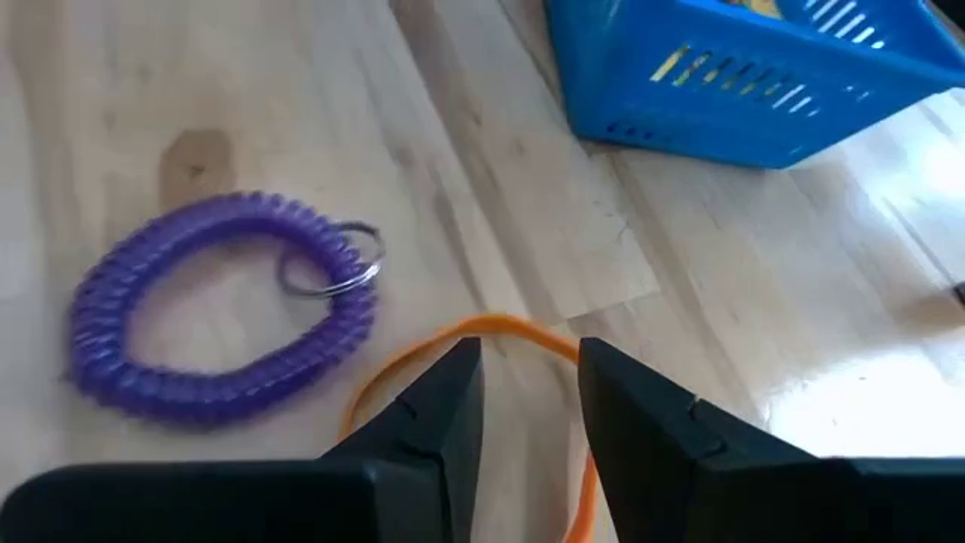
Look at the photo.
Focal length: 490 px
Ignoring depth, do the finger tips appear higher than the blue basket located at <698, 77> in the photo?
no

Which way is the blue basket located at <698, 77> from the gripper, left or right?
right

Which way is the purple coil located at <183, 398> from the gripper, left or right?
left

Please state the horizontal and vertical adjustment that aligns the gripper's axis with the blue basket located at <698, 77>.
right 4.4 cm, up 5.8 cm

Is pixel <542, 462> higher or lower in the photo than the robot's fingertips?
lower

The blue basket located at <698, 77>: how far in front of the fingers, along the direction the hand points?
4.4 cm

